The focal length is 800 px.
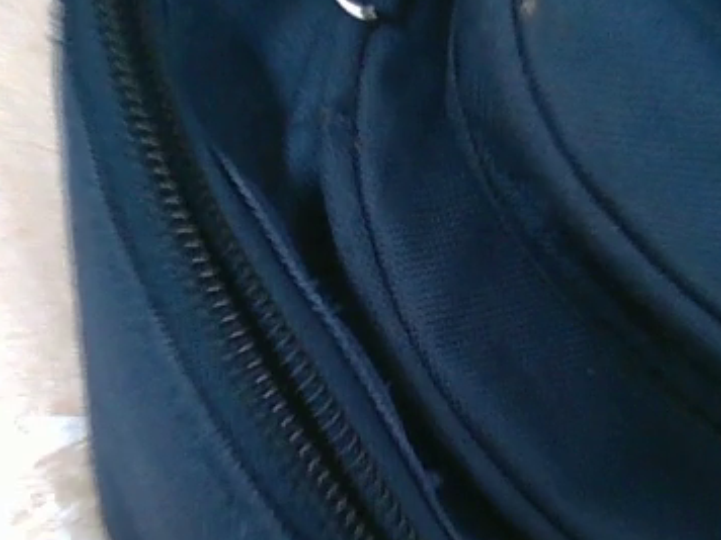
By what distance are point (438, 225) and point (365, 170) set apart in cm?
1.2

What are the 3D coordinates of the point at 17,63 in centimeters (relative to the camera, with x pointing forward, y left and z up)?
(13.5, 5.5, 3.3)

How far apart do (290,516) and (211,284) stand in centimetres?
2.6

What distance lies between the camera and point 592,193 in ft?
0.313

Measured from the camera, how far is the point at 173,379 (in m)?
0.086

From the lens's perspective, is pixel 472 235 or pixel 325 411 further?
pixel 472 235

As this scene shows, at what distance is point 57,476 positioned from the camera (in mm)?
133

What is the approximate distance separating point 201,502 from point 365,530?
0.79 inches

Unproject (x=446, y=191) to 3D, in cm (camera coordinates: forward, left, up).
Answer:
(10.5, -1.1, 1.0)

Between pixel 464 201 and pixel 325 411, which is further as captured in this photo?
pixel 464 201

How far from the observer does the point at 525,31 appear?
96 millimetres

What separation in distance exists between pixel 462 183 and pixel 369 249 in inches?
0.59

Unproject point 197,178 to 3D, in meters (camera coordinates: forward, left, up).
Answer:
(0.084, 0.017, 0.009)

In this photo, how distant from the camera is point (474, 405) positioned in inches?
4.16

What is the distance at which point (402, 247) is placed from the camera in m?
0.106

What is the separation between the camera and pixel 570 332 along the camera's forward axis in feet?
0.338

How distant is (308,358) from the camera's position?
8.3 centimetres

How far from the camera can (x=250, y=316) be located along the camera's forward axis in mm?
83
